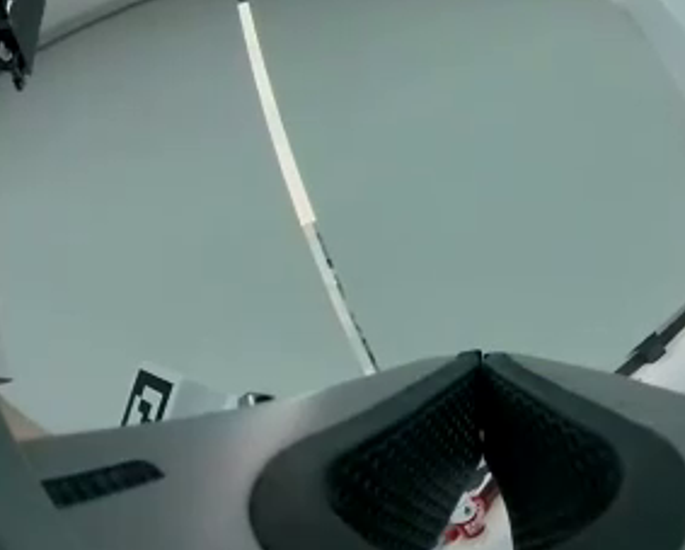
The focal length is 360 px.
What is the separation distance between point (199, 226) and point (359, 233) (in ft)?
1.77

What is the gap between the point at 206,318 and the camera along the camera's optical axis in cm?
124.5

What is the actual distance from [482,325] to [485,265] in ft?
0.65

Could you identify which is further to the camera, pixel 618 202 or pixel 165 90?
pixel 165 90

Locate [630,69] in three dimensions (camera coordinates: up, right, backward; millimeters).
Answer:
(958, 1348, -1188)

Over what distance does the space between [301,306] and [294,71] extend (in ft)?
2.90

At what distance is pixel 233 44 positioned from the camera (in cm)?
138.9

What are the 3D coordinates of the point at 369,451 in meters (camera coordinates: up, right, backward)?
(-0.039, 0.004, -0.084)

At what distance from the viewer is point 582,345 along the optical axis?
1091 mm

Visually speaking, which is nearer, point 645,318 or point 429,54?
point 645,318

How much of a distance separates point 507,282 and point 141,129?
1462 mm

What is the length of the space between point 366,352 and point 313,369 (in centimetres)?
16.8

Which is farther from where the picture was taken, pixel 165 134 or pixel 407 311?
pixel 165 134

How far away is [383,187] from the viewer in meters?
1.24

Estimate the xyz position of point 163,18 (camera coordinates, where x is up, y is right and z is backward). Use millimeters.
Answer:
(1070, -909, -1455)

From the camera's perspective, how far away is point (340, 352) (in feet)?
3.89

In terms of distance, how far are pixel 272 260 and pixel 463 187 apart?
68.5cm

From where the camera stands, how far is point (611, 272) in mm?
1101

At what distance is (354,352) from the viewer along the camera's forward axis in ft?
3.87

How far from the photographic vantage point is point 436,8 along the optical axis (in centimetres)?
132.8

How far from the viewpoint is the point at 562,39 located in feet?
4.09
